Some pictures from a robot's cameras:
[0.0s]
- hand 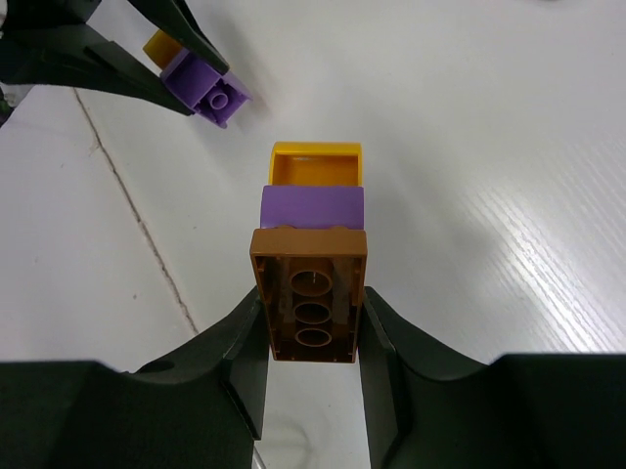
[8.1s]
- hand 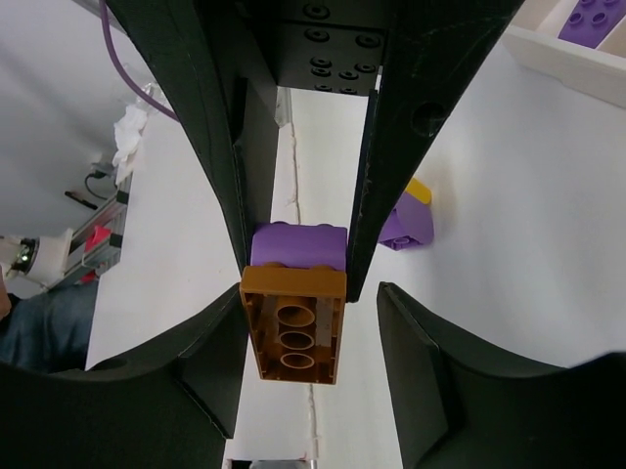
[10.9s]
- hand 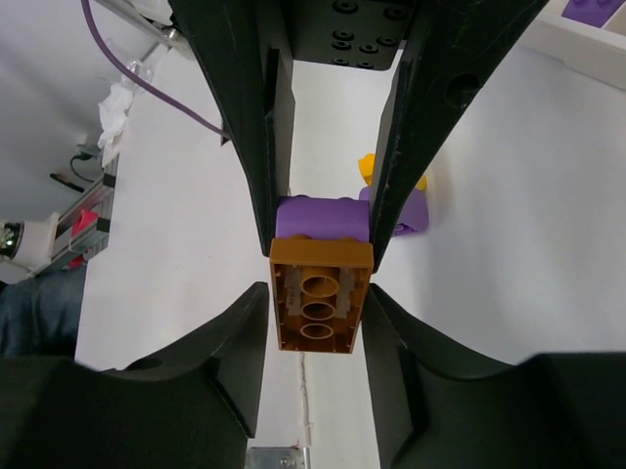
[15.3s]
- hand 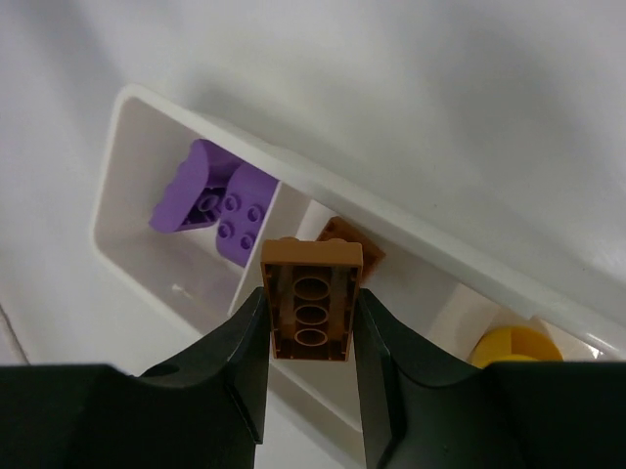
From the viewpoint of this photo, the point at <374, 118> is 19 centimetres away.
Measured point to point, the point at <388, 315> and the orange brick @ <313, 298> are 3 centimetres apart.
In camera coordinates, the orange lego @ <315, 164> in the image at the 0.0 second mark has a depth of 14 centimetres.
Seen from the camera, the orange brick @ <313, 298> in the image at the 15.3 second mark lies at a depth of 13 centimetres.
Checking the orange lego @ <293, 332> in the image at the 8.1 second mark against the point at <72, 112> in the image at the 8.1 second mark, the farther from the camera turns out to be the point at <72, 112> in the image at the 8.1 second mark.
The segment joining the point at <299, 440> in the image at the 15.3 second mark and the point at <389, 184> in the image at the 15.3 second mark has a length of 17 centimetres.
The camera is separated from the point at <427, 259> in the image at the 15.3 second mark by 13 centimetres.
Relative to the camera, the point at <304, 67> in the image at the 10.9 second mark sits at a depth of 50 centimetres.
